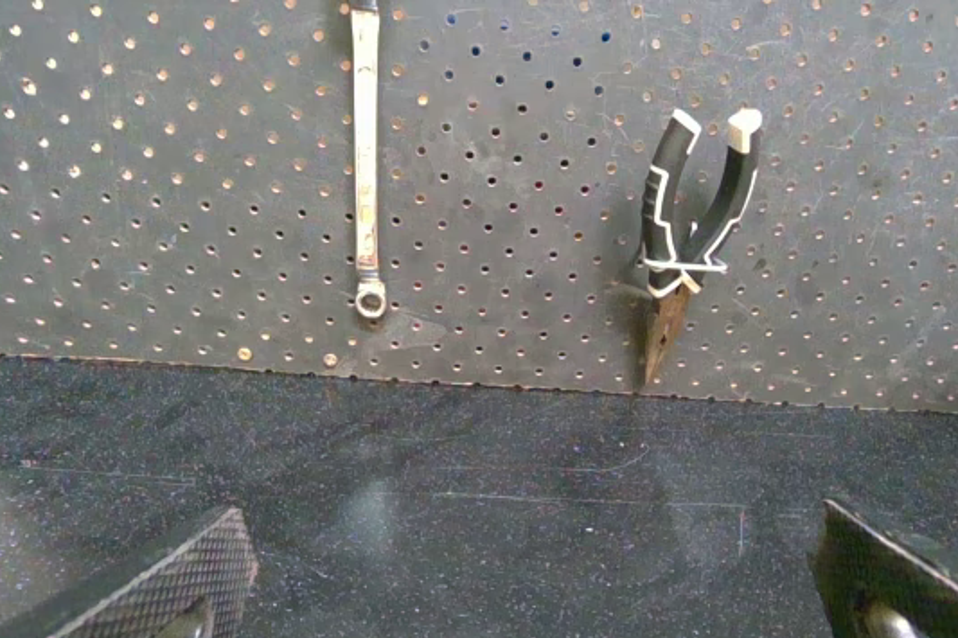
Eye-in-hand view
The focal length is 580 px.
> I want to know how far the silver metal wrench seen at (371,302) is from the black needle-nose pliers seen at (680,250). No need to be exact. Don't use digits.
nineteen centimetres
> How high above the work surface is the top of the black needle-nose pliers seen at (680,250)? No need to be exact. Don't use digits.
eighteen centimetres
